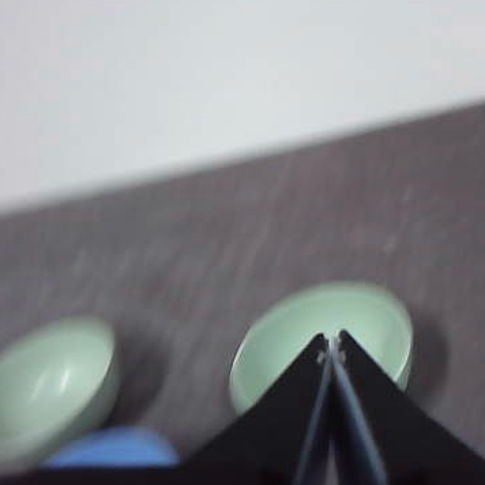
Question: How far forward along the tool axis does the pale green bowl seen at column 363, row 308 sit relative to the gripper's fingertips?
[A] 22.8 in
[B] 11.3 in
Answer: B

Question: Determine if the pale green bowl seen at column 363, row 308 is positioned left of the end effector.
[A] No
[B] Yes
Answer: A

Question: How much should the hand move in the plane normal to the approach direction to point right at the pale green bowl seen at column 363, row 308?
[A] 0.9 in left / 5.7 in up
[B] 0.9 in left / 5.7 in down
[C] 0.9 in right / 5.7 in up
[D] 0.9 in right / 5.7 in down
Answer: D

